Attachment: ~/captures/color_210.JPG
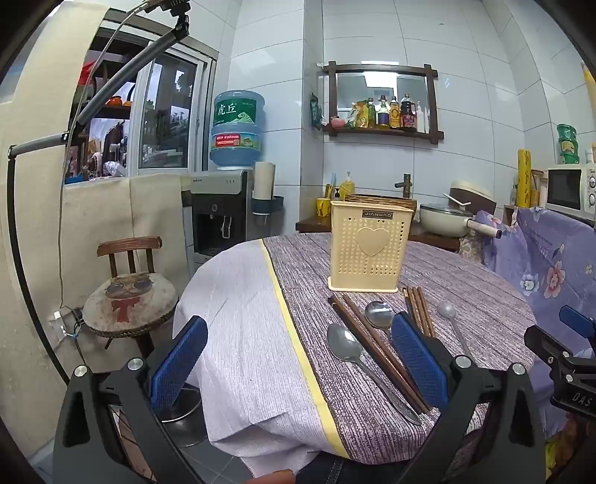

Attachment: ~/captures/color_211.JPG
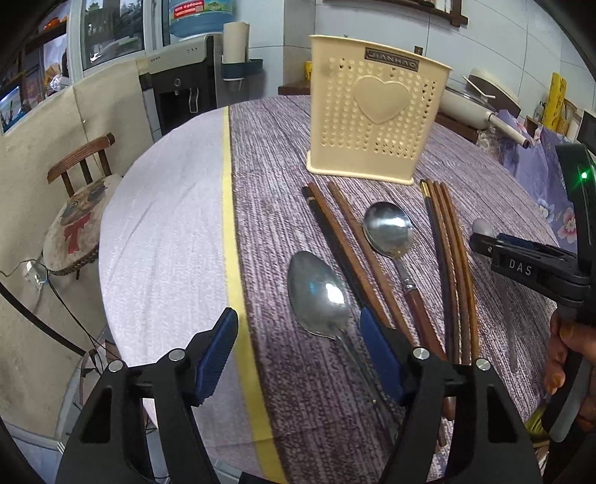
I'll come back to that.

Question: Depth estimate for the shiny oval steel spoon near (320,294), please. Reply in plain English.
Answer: The shiny oval steel spoon near (320,294) lies at roughly 12.9 centimeters from the camera.

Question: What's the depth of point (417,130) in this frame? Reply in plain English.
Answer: The range from the camera to point (417,130) is 19.4 centimeters.

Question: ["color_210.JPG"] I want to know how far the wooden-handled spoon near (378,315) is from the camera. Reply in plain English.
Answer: Along the camera's viewing axis, the wooden-handled spoon near (378,315) is 29.4 centimeters out.

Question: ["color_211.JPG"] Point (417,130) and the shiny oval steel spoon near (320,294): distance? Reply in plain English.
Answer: The distance of point (417,130) from the shiny oval steel spoon near (320,294) is about 19.9 centimeters.

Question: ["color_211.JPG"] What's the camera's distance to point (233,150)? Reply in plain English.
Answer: Point (233,150) is at a depth of 28.7 centimeters.

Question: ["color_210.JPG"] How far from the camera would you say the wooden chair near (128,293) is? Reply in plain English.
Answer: From the look of it, the wooden chair near (128,293) is 52.3 centimeters from the camera.

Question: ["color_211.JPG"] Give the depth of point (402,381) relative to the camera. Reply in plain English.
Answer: The camera sees point (402,381) at a depth of 6.3 centimeters.

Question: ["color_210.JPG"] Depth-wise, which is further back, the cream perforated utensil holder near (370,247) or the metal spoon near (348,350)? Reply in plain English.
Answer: In terms of distance to the camera, between the cream perforated utensil holder near (370,247) and the metal spoon near (348,350) the larger belongs to the cream perforated utensil holder.

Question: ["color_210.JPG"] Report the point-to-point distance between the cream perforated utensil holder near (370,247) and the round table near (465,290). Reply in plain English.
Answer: Taking depth into account, the cream perforated utensil holder near (370,247) and the round table near (465,290) are 25.2 centimeters apart.

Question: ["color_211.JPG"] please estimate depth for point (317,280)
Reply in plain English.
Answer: The z-distance from the camera to point (317,280) is 13.3 centimeters.

